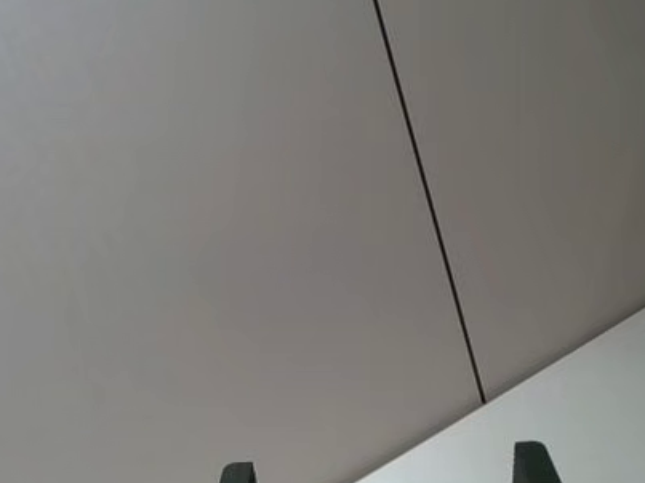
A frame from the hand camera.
Operator: The spot at (535,469) vs the spot at (351,418): is the first one nearer the camera? (Y/N)
Robot: Y
Operator: Estimate the distance between the camera and the spot at (82,170). Use centimetres. A rough figure will do. Number only.
Robot: 44
Operator: At what distance from the camera does the spot at (621,111) appear? Use centimetres. A rough figure will do. Number only.
Robot: 63
Operator: Estimate depth: the spot at (580,442). Use centimetres. A rough figure will do. Number only.
Robot: 50
Operator: What's the depth to the spot at (416,296)? Use centimetres. A rough figure will do. Number only.
Robot: 56
Operator: What's the z-distance of the spot at (346,40) from the camera? Use centimetres. A rough figure will do. Number only.
Robot: 51
